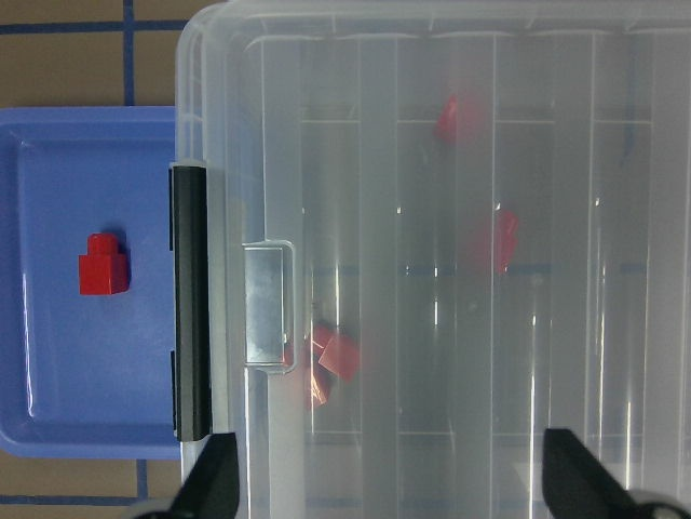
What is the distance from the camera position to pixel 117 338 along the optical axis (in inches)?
19.69

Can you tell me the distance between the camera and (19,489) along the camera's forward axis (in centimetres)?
51.3

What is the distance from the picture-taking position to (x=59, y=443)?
1.594ft

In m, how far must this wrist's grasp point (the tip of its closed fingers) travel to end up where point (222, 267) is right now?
0.193

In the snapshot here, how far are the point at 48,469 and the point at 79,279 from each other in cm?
21.0

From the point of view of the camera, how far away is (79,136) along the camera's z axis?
0.482 metres

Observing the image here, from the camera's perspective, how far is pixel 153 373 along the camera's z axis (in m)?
0.501

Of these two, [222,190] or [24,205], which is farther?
[24,205]

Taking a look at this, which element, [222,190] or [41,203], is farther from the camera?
[41,203]

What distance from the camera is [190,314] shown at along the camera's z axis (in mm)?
311

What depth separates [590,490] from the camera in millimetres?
115

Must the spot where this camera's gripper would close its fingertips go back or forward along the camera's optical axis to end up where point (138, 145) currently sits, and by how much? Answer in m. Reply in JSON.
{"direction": "forward", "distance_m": 0.326}

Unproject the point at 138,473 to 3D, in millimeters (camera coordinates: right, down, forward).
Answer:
(-213, 215, 509)

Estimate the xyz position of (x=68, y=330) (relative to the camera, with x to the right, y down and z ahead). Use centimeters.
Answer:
(-28.0, 6.9, 50.1)

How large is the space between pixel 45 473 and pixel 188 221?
1.248 ft

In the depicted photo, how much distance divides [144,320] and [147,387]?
6.8cm

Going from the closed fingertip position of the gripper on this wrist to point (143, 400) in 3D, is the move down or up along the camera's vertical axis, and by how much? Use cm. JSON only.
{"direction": "down", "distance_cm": 8.2}

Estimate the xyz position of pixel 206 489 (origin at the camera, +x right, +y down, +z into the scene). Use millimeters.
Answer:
(-33, 53, 117)

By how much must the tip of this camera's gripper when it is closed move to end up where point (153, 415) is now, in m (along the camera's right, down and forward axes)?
(-0.208, 0.097, 0.343)

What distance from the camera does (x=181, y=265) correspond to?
309mm

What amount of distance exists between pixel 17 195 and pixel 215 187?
11.73 inches

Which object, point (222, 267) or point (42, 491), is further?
point (42, 491)

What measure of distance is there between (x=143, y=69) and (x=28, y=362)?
0.313 m

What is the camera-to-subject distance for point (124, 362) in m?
0.501

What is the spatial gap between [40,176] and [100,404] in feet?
0.768
